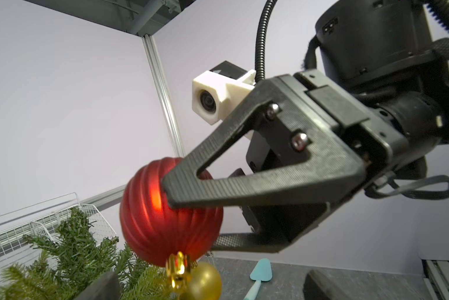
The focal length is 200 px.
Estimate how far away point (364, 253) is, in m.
0.59
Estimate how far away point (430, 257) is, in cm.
51.3
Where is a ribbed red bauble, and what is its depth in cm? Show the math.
Pixel: (162, 230)
Edges: (134, 175), (200, 256)
Size in pixels = sqrt((200 - 134)**2 + (256 - 175)**2) = 104 px
Real size ~ 5.0 cm
Distance from the camera = focal length * real size / size in pixels = 200 * 5.0 / 104 = 9.6 cm
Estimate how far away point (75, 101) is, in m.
0.59
